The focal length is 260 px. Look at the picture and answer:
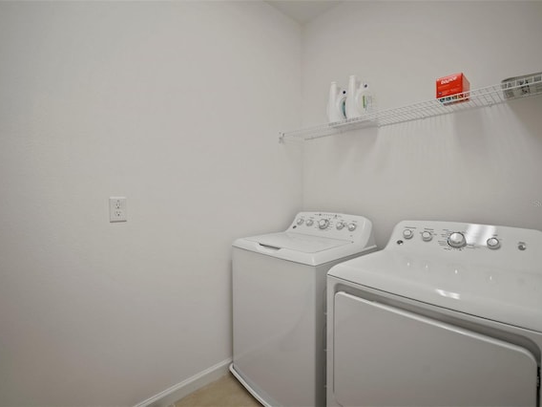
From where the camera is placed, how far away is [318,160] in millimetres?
2133

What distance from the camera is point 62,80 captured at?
3.70 ft

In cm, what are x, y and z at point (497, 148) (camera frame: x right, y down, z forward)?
(113, -27, 135)

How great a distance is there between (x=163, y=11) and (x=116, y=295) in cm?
153

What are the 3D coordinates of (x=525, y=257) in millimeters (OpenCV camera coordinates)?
(1023, 218, 1097)

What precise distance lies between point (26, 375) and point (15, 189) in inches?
31.0

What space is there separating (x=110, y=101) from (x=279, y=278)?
121cm

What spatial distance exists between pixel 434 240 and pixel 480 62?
0.94m

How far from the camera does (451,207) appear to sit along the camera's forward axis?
148 centimetres

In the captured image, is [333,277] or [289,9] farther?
[289,9]

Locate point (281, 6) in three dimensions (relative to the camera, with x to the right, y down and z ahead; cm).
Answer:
(8, -149, 200)

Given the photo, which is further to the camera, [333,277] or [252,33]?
[252,33]

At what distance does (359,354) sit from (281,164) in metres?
1.39

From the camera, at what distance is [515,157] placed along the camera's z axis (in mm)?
1304

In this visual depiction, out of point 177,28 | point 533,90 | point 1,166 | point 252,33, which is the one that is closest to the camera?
point 1,166

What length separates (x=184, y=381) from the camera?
155 cm

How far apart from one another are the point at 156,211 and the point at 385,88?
161cm

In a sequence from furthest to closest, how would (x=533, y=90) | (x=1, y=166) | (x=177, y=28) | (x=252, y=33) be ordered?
(x=252, y=33) → (x=177, y=28) → (x=533, y=90) → (x=1, y=166)

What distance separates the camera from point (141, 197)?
1.37 m

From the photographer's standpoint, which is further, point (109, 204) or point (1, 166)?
point (109, 204)

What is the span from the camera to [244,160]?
1.82 m

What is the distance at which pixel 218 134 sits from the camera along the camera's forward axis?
1.68m

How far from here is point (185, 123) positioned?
1.53m
